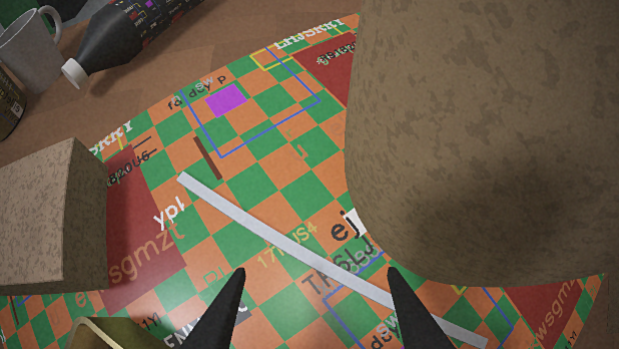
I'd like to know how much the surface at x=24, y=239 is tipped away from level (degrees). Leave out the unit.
0
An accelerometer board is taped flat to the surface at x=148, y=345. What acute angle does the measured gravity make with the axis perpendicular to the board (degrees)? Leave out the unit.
90
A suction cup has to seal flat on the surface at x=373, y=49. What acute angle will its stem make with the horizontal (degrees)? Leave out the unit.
2
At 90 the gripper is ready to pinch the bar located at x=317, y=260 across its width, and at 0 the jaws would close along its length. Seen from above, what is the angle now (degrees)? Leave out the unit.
30
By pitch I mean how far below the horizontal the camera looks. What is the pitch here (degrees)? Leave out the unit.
64
